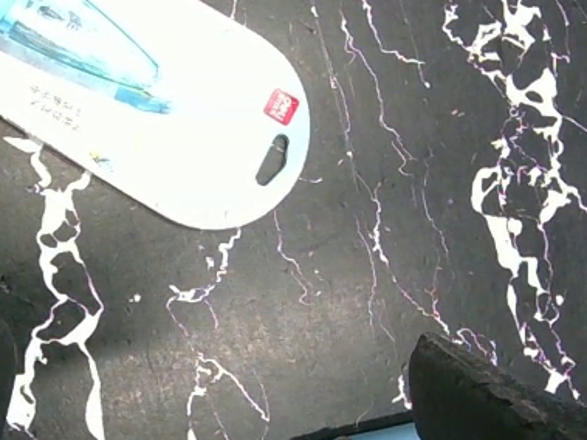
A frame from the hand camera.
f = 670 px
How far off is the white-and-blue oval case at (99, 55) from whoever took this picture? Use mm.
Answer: About 245 millimetres from the camera.
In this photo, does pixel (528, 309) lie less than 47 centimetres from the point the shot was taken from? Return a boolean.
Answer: True
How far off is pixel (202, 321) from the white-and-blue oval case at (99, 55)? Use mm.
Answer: Around 108 millimetres.
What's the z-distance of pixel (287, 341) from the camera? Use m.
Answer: Depth: 0.275 metres.
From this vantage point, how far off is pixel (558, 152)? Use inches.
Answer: It's about 12.9 inches away.
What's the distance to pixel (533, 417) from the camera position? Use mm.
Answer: Approximately 97 millimetres.
